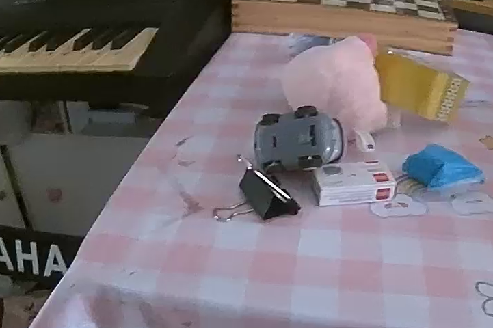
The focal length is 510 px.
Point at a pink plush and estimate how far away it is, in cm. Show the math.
Location: (341, 83)
Opposite edges: (289, 106), (380, 90)
Size in pixels = sqrt((380 - 289)^2 + (106 - 90)^2) = 92 px
Actual size: about 7.3 cm
Depth = focal length * actual size / size in pixels = 510 * 7.3 / 92 = 40.5 cm
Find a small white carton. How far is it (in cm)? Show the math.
Location: (355, 186)
Opposite edges: (312, 185), (395, 180)
Size in pixels = sqrt((395 - 312)^2 + (185 - 180)^2) = 83 px
Actual size: about 5.8 cm
Depth = focal length * actual size / size in pixels = 510 * 5.8 / 83 = 35.6 cm
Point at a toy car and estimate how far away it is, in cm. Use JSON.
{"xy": [300, 138], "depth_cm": 34.0}
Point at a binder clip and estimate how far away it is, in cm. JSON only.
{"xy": [266, 196], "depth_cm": 33.0}
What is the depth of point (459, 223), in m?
0.338
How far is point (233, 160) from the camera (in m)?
0.385
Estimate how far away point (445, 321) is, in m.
0.273
